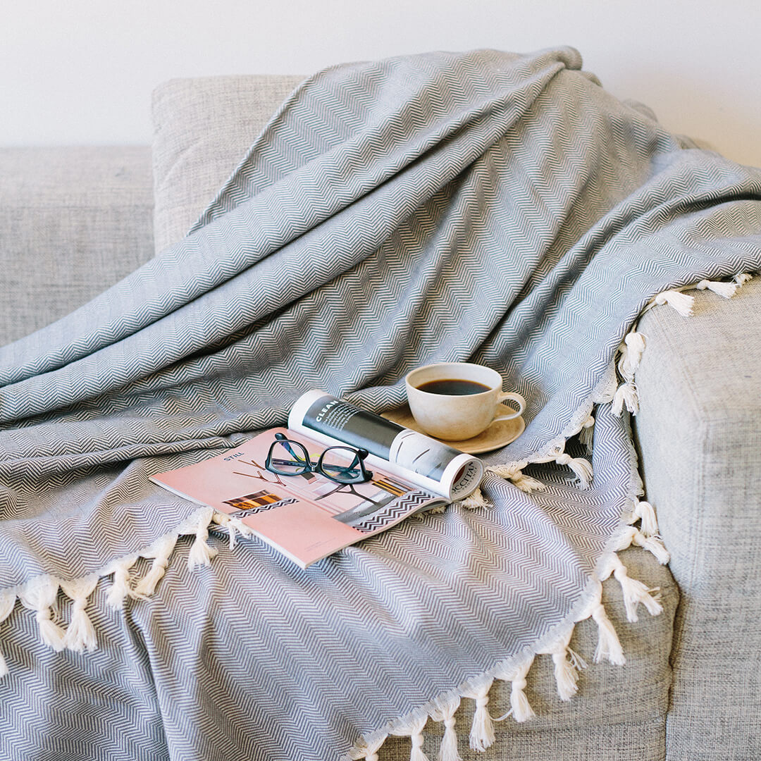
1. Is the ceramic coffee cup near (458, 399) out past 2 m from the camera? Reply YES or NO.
NO
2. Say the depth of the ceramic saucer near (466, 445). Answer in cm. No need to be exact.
137
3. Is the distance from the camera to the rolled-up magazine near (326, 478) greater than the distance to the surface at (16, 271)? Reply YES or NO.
NO
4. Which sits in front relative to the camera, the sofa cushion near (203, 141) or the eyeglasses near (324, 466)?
eyeglasses
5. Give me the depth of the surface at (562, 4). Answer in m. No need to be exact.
1.85
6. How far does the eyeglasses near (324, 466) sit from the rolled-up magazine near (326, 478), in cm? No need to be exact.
2
